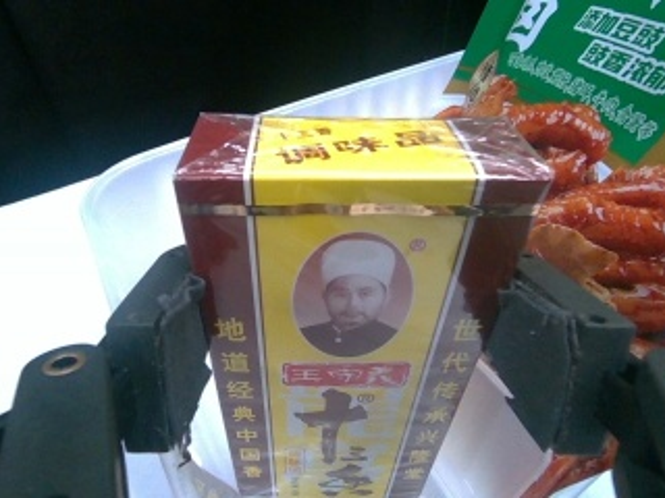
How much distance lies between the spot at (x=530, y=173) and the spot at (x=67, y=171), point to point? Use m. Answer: 1.187
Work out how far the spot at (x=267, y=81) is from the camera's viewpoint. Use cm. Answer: 122.1
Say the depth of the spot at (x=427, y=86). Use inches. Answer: 8.2
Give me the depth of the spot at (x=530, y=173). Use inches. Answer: 2.9
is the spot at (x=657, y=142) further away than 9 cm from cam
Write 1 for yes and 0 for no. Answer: 1
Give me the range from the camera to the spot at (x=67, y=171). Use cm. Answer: 103.9
